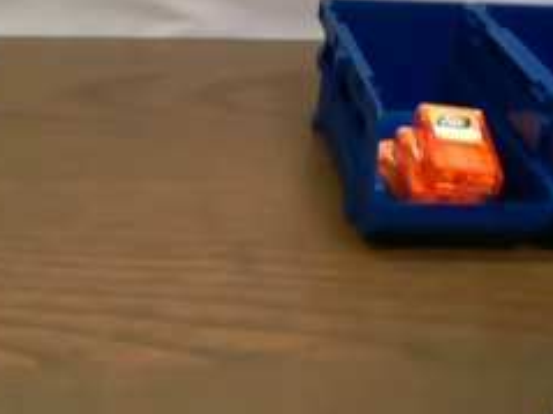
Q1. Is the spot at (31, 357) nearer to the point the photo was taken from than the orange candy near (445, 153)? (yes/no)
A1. Yes.

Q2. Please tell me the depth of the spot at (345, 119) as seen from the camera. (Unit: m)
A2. 0.422 m.

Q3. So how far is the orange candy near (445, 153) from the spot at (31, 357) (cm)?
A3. 23.2 cm.

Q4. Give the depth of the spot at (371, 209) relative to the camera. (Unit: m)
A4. 0.382 m.

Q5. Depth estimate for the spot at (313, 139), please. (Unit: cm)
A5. 49.5 cm.

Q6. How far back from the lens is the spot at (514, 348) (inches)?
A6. 14.2 in.

